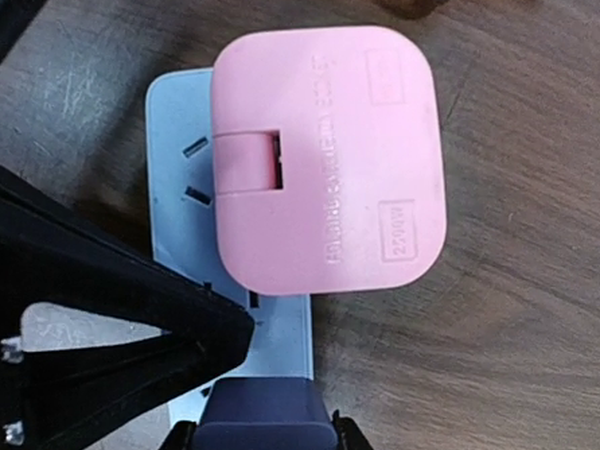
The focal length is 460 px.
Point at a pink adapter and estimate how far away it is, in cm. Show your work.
Pixel: (330, 183)
Edges: (319, 28), (335, 291)
Span in the image = sqrt((335 - 319)^2 + (291 - 28)^2) = 263 px
Physical span: about 6.4 cm
Depth = focal length * physical span / span in the image = 460 * 6.4 / 263 = 11.2 cm
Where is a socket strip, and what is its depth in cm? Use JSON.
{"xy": [180, 96], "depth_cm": 12.7}
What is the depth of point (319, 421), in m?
0.078
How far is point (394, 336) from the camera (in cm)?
14.6
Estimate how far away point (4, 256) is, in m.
0.065
